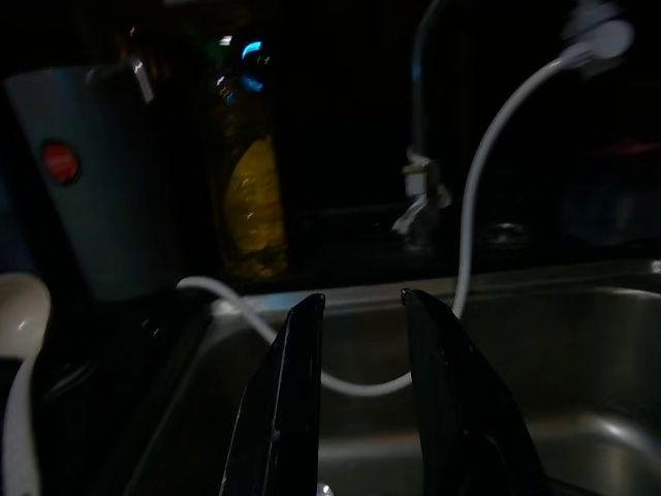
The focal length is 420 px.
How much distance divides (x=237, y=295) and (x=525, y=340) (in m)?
0.323

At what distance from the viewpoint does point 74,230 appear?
1.391 ft

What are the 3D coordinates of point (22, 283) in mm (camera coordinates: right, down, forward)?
(-285, 40, 377)

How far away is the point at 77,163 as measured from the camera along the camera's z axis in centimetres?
39.4

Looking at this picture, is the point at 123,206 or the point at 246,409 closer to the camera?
the point at 246,409

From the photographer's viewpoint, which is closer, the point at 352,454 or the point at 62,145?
the point at 62,145

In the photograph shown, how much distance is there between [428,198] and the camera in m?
0.432

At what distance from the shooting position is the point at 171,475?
0.306 meters

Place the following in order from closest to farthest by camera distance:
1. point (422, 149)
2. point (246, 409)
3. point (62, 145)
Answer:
point (246, 409) < point (62, 145) < point (422, 149)

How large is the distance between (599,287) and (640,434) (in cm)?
15.6

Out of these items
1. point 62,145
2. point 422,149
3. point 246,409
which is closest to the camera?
point 246,409

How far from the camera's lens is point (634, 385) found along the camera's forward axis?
42.8 cm

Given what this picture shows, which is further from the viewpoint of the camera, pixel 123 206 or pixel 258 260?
pixel 258 260

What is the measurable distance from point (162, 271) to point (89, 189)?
4.35 inches

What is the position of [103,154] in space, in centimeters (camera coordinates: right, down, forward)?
(-22.1, -8.2, 39.7)

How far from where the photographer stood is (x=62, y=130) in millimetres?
387

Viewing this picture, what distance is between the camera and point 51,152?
1.291 ft

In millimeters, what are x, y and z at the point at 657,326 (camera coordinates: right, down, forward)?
(321, 85, 408)

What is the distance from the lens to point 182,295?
45.7cm

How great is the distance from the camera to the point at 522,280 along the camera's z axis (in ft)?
1.472

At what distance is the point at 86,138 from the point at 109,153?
0.076 feet

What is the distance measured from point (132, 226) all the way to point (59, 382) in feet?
0.540

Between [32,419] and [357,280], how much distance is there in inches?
11.98
